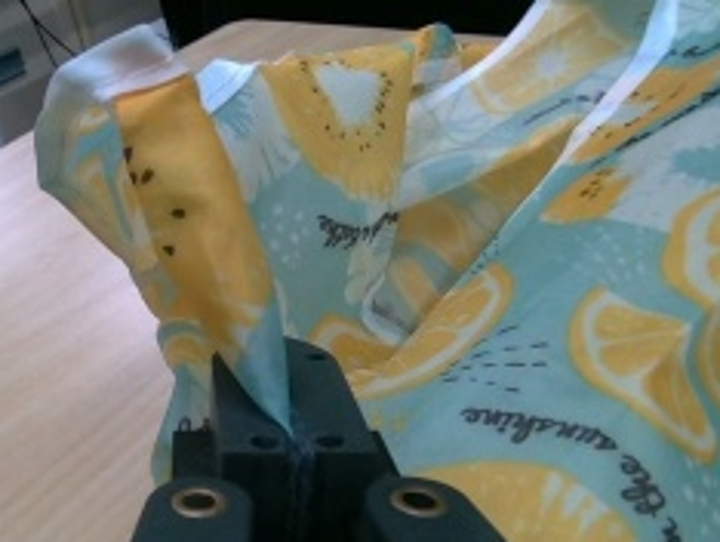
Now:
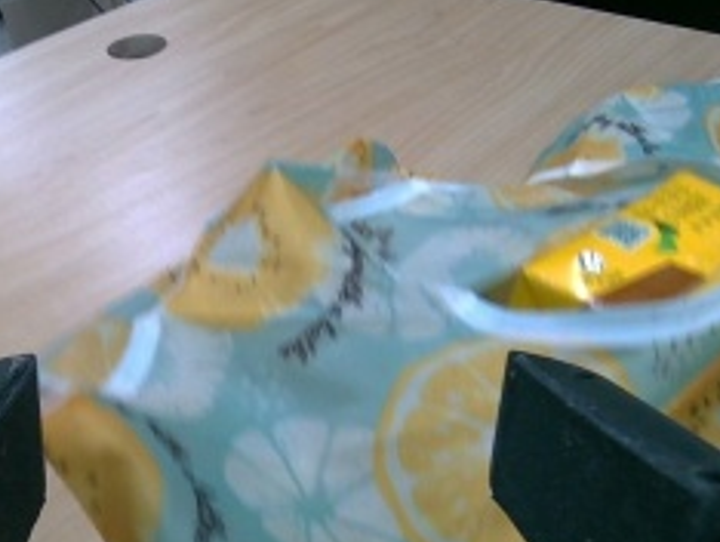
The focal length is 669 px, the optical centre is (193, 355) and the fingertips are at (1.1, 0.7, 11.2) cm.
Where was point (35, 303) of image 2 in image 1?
[55, 376]
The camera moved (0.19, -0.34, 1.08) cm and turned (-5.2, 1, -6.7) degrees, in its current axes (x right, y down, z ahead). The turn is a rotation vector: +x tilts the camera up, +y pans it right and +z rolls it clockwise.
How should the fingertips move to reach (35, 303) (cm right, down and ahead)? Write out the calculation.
Same point in image 1: (55, 376)
Lens distortion: small, but there's too little parallax to triangulate reliably
Estimated depth ≈ 32.8 cm
Right of the camera = (x - centre x) · depth / focal length = (35 - 193) · 32.8 / 669 = -7.7 cm
Down from the camera = (y - centre y) · depth / focal length = (303 - 355) · 32.8 / 669 = -2.5 cm
Offset = (right, down, depth) - fingertips = (-7.7, -2.5, 32.8) - (1.1, 0.7, 11.2) = (-8.8, -3.2, 21.6) cm
Between the fingers? no
